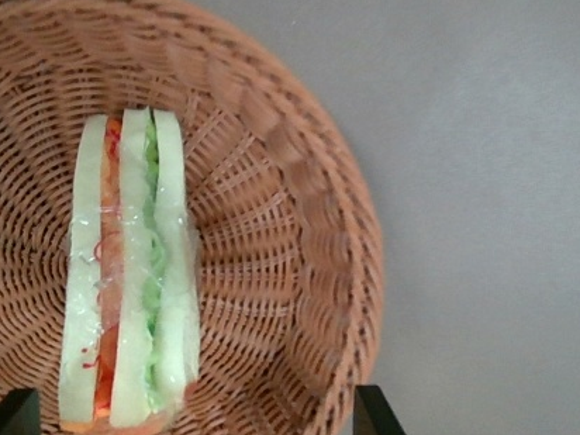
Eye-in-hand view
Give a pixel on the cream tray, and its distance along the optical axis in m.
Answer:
can't see any cream tray
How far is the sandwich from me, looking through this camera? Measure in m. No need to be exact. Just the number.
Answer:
0.22
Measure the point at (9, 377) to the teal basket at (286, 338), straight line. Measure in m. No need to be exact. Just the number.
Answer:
no teal basket in this image
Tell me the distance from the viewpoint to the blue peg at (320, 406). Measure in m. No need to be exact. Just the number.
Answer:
not found
